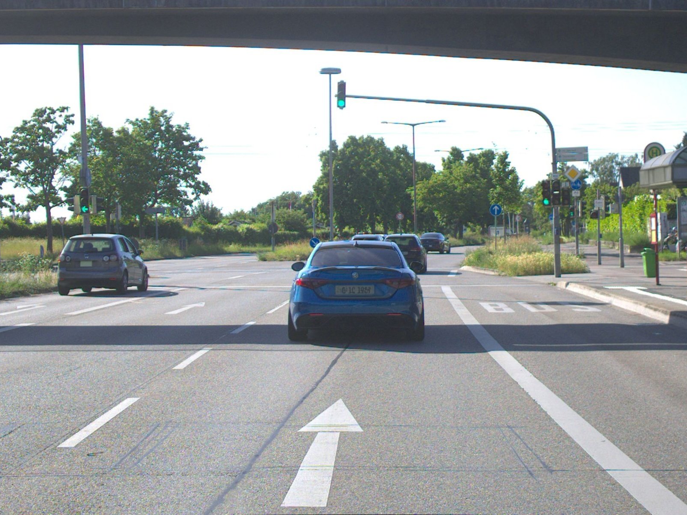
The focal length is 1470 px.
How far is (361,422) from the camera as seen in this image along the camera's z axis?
469 inches

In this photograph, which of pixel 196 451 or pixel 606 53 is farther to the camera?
pixel 606 53

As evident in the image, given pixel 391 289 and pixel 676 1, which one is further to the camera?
pixel 676 1

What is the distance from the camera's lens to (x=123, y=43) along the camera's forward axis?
100ft

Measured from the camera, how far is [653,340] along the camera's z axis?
19.8 m

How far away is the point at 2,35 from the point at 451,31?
9.00m

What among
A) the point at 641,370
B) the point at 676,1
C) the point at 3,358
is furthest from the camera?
the point at 676,1

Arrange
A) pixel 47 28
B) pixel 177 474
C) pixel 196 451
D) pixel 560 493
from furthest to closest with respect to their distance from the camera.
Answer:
pixel 47 28 → pixel 196 451 → pixel 177 474 → pixel 560 493

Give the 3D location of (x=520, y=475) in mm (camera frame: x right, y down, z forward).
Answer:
(1130, 1387, 9409)

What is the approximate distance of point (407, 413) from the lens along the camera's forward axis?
1251cm

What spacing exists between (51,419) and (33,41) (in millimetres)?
19468

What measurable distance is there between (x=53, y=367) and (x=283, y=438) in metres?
6.61

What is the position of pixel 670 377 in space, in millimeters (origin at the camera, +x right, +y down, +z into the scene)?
(3384, 1231, 15211)

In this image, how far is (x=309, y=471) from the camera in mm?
9679

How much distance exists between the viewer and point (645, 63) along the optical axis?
3034 cm

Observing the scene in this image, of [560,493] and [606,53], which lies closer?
[560,493]

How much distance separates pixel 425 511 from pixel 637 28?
22.2 m

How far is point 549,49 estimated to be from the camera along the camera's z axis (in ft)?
95.8

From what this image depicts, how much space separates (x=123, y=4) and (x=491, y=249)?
32063mm

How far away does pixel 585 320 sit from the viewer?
24106 millimetres

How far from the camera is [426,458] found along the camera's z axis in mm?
10121

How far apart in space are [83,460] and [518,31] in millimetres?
20528

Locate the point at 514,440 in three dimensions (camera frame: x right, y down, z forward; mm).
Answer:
(1272, 1355, 10963)
